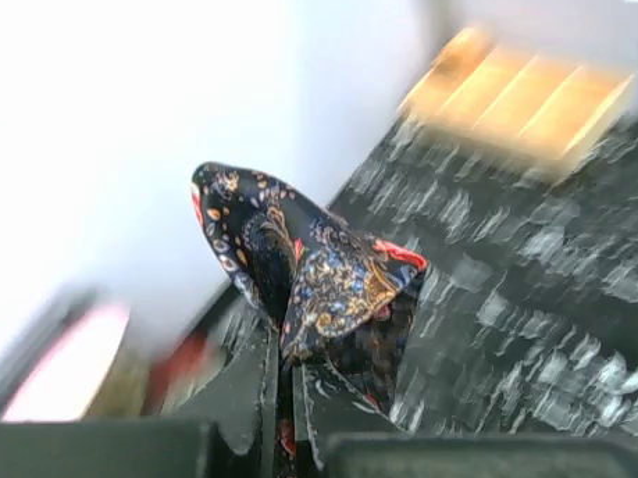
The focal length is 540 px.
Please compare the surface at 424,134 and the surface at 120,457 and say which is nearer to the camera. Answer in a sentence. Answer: Measured from the camera, the closer of the surface at 424,134 and the surface at 120,457 is the surface at 120,457.
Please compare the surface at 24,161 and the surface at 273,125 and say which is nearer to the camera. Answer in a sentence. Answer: Measured from the camera, the closer of the surface at 24,161 and the surface at 273,125 is the surface at 24,161.
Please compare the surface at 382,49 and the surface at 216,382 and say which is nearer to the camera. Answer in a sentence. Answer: Measured from the camera, the closer of the surface at 382,49 and the surface at 216,382 is the surface at 216,382.
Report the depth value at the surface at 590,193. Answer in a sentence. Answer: Along the camera's viewing axis, the surface at 590,193 is 78.3 centimeters out.
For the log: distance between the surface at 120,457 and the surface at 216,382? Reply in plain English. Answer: Straight-line distance, the surface at 120,457 to the surface at 216,382: 5.8 centimeters.
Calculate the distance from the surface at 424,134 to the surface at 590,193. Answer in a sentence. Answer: Between the surface at 424,134 and the surface at 590,193, the distance is 29.7 centimeters.
